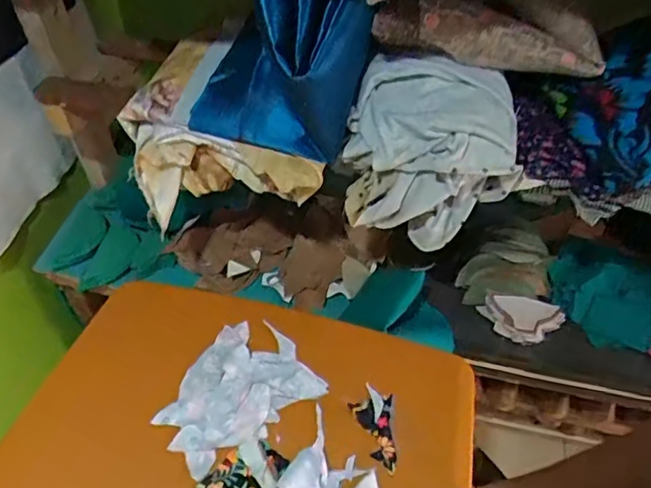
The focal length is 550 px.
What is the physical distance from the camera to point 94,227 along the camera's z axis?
0.878 meters

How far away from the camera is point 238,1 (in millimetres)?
584

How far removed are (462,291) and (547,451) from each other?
2.105 ft

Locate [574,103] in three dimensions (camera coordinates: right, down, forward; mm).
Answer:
(276, -155, 616)

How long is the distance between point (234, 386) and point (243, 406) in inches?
1.06

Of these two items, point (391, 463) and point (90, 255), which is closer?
point (391, 463)

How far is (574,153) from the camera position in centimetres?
59.0

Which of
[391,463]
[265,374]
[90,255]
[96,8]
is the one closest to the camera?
[391,463]

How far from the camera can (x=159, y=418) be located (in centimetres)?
59.5

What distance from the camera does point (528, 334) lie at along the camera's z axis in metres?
0.745

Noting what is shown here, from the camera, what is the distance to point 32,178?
2.899ft

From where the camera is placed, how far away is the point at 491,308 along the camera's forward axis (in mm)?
770

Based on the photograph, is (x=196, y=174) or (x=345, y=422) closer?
(x=345, y=422)

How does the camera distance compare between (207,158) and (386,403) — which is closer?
(386,403)

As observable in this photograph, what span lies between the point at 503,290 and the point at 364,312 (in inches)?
8.10

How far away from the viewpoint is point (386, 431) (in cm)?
58.5

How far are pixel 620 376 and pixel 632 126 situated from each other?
0.358m

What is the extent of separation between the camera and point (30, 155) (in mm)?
865

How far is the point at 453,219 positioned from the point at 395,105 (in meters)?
0.145

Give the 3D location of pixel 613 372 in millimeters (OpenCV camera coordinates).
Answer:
(387, 173, 746)

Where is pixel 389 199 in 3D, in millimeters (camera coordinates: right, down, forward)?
(73, -51, 630)

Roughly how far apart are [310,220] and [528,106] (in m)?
0.389

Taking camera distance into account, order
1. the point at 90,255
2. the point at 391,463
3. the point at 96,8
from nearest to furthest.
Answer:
the point at 391,463 < the point at 90,255 < the point at 96,8
